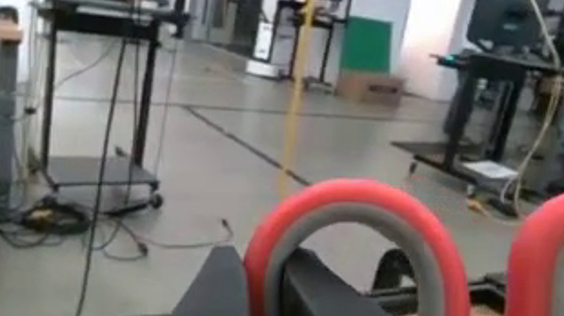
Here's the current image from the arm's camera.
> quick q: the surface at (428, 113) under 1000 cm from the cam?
yes
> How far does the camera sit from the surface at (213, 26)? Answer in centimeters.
576.8 cm
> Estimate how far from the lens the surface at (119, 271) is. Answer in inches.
87.9 in
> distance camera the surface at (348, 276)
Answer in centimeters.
261.9 cm
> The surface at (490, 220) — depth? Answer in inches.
147.4 in
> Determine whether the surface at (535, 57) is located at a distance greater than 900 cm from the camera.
no
